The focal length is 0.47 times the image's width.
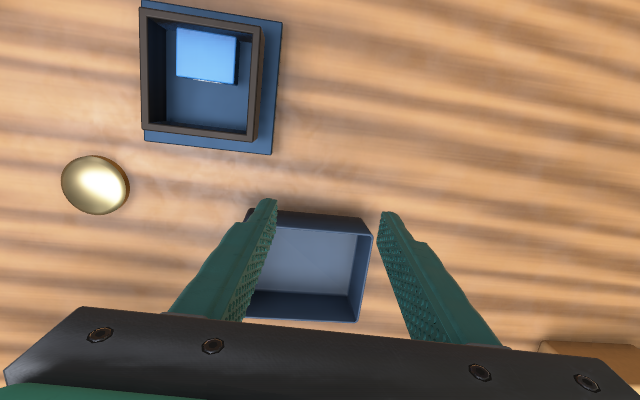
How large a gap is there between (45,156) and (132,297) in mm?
199

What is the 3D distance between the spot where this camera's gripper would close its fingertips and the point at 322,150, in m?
0.191

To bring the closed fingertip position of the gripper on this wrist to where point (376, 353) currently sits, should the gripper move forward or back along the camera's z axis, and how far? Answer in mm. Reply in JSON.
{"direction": "back", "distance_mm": 137}

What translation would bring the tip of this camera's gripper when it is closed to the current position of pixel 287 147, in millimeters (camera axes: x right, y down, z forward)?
(-45, -78, 171)

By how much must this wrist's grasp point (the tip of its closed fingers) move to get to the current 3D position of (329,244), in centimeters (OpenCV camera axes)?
(0.7, 4.5, 20.8)

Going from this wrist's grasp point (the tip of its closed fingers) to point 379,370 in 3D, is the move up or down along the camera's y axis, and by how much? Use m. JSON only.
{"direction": "down", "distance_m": 0.021}

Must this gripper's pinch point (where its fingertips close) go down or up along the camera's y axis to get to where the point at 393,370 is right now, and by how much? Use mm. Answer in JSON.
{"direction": "down", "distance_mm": 22}

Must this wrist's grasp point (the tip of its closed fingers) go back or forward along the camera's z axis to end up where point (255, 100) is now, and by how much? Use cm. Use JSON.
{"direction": "forward", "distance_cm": 9.2}

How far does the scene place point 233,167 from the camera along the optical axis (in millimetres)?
379

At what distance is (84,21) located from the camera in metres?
0.324

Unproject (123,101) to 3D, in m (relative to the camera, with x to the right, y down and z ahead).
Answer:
(-0.219, -0.110, 0.348)

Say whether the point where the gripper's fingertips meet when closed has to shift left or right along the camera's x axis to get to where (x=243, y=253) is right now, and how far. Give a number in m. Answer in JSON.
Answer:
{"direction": "left", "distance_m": 0.037}

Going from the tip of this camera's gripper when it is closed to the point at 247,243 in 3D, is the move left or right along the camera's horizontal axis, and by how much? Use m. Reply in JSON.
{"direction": "left", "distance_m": 0.037}

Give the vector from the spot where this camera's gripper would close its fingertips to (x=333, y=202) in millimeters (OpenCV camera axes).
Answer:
(12, -11, 195)

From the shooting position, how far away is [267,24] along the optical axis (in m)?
0.322

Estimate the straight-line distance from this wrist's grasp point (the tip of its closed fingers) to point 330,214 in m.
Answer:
0.200

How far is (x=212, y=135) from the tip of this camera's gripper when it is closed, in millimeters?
166

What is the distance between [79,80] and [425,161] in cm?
40.9

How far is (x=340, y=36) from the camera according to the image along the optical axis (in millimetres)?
350

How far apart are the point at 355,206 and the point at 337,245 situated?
2.28 inches
